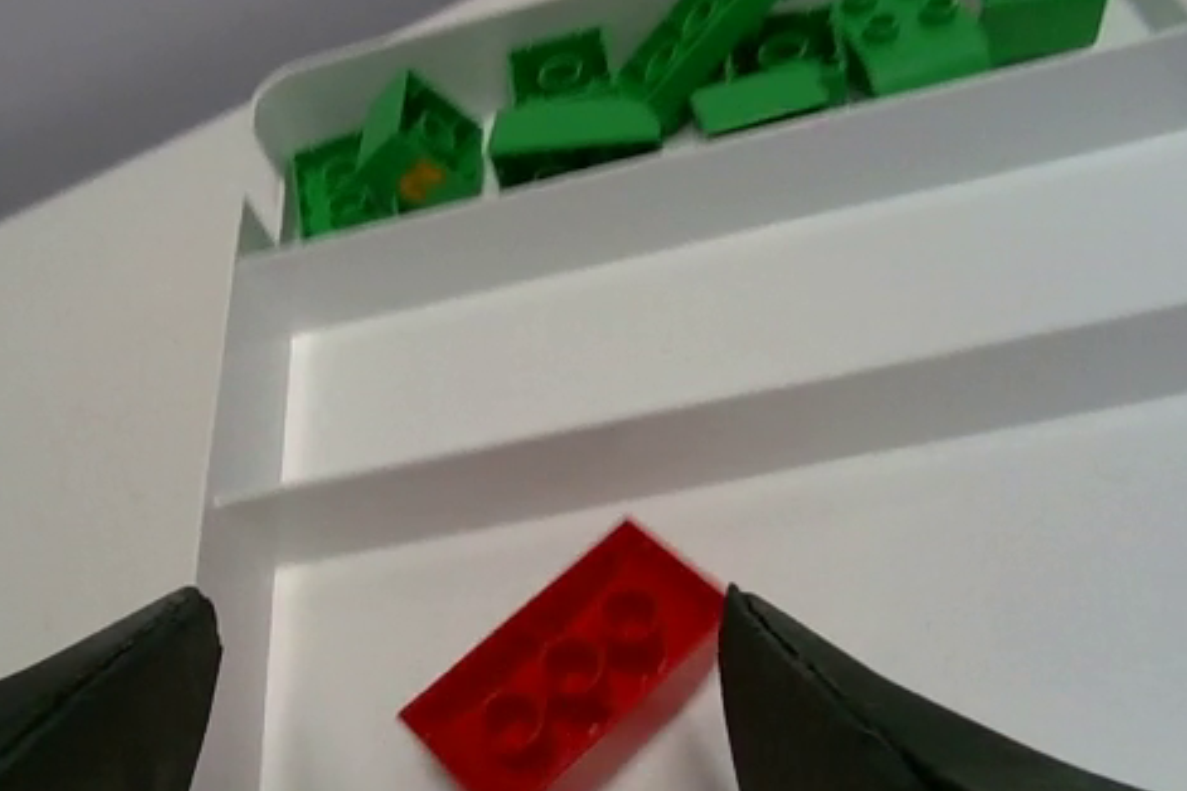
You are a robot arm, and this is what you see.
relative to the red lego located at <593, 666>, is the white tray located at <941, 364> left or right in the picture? Right
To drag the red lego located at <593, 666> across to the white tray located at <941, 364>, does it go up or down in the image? Up
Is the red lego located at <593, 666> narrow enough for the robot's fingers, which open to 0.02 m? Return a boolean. False
